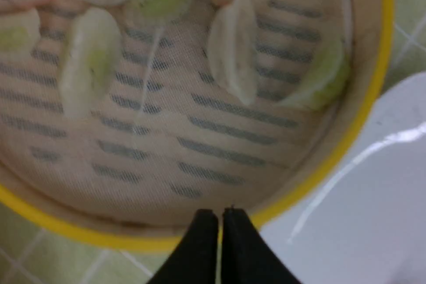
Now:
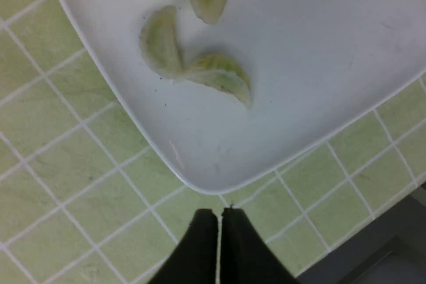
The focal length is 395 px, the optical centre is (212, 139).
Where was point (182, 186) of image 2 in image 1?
out of view
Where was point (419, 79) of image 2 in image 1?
out of view
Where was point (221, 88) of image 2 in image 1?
out of view
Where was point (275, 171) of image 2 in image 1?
out of view
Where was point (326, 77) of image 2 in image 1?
out of view
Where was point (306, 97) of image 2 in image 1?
out of view
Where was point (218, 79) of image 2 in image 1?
out of view
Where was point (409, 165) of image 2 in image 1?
out of view
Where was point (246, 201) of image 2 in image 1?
out of view
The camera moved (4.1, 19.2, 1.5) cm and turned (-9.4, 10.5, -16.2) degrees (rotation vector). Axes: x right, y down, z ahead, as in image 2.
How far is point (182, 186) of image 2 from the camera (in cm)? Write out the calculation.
Match in image 1: out of view, so can't triangulate
Estimated depth: about 29.4 cm
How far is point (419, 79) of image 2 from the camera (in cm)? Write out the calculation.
Match in image 1: out of view, so can't triangulate
Estimated depth: about 33.0 cm
